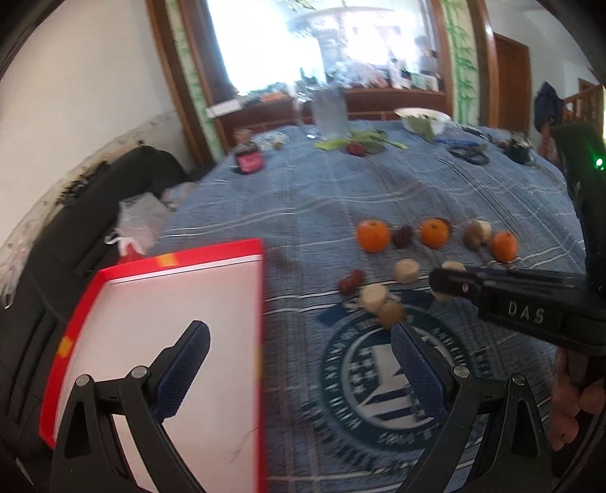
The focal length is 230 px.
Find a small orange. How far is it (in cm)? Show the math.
Location: (373, 235)
Edges: (373, 219), (373, 252)
Size in pixels = 252 - 219 = 33 px
Actual size ≈ 3.3 cm
Distance = focal length * actual size / size in pixels = 230 * 3.3 / 33 = 23.0 cm
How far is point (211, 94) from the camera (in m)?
1.03
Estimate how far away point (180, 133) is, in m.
1.38
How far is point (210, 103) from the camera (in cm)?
105.0
